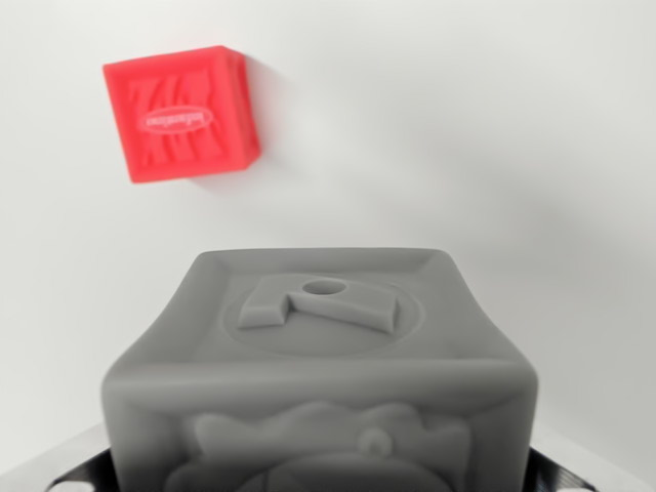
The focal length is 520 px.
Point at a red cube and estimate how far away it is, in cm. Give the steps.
Pixel: (180, 105)
Opposite edges: (118, 126), (249, 103)
Size in pixels = √((249 − 118)² + (126 − 103)²) = 133 px
True size ≈ 6.4 cm
Distance = focal length × true size / size in pixels = 520 × 6.4 / 133 = 25.0 cm
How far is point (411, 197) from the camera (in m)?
0.296
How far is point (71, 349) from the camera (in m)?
0.322
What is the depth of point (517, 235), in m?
0.302
